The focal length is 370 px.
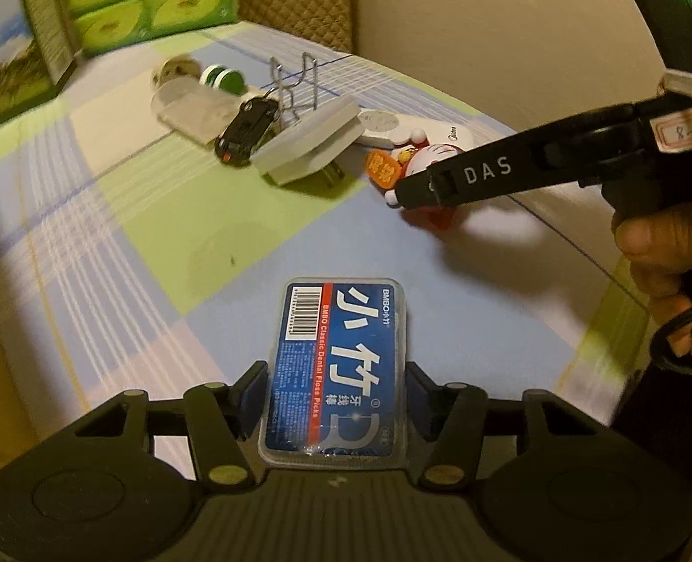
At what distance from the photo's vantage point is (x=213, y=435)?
7.3 cm

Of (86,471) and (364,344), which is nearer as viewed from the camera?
(86,471)

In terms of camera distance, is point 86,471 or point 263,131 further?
point 263,131

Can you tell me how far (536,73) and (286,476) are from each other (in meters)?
0.850

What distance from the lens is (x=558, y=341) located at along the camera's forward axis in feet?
0.615

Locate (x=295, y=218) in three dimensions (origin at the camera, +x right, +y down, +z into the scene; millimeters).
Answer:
(-32, -39, 228)

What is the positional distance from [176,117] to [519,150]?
28.2cm

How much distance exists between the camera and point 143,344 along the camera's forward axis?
0.176 metres

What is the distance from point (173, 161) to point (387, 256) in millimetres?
186

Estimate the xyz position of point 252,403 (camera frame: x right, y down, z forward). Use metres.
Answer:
(-0.031, 0.041, 0.117)

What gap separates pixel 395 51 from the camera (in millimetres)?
832

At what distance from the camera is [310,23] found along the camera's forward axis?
703 millimetres

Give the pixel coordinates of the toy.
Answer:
(426, 151)

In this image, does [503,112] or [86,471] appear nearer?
[86,471]

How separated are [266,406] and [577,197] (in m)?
0.278

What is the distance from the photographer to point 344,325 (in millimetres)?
150

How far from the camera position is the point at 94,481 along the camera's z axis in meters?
0.048

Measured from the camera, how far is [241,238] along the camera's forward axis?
0.717ft
